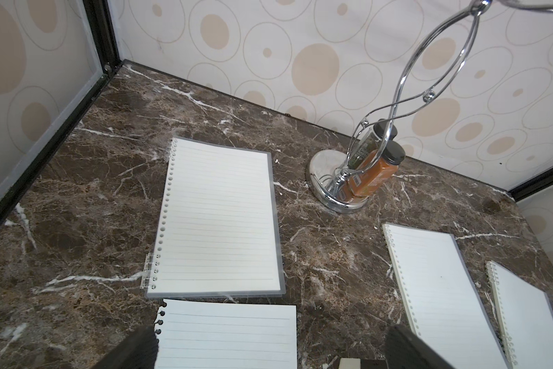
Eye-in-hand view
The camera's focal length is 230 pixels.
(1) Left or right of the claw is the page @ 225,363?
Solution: Left
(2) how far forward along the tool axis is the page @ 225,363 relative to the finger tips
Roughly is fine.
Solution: 11 centimetres
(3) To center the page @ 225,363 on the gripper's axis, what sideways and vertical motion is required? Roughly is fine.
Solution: Left: 5 centimetres and down: 20 centimetres
